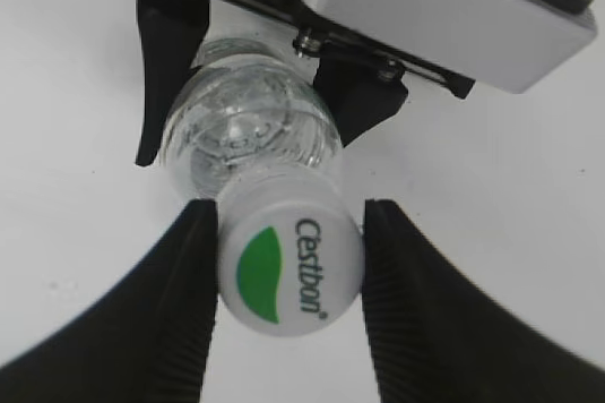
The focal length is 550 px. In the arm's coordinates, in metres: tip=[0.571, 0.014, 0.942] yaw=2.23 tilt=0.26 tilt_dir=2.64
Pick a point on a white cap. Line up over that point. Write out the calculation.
White cap: pixel (287, 263)
Where the gripper would land: (292, 244)
Gap right in the image ≈ -0.004 m
Gap up in the image ≈ 0.002 m
Image right, in the arm's axes = (cos(yaw), sin(yaw)) = (cos(2.23), sin(2.23)) = (-0.612, 0.790)
Image up, in the arm's axes = (-sin(yaw), cos(yaw)) = (-0.790, -0.612)
Move = gap right · image right + gap up · image up = -0.004 · (-0.612, 0.790) + 0.002 · (-0.790, -0.612) = (0.001, -0.004) m
Goal = tip + move = (0.571, 0.014) + (0.001, -0.004) = (0.572, 0.010) m
Length of the move = √(0.001² + (-0.004)²) = 0.004 m
Already lined up (within 0.02 m)? 0.004 < 0.02, so yes
